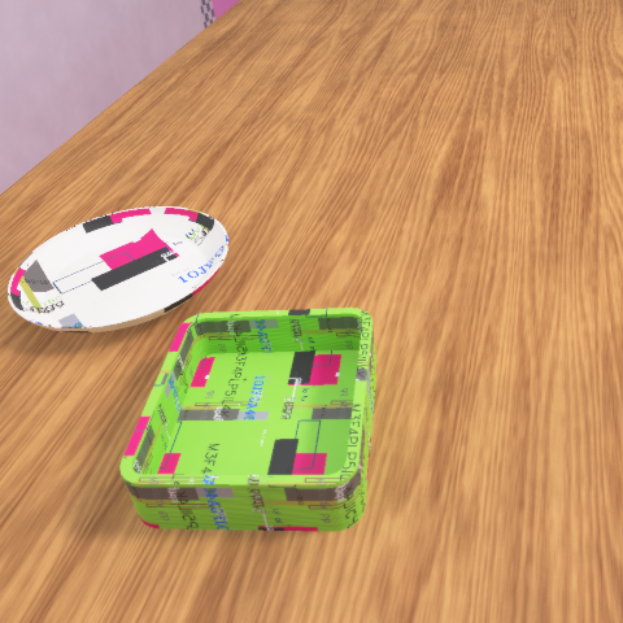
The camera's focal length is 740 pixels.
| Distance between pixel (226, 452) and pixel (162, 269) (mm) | 175 mm |
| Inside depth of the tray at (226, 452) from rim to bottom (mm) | 24 mm |
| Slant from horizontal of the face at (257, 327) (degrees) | 90° |
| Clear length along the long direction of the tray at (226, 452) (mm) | 104 mm |
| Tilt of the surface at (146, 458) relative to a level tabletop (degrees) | 90° |
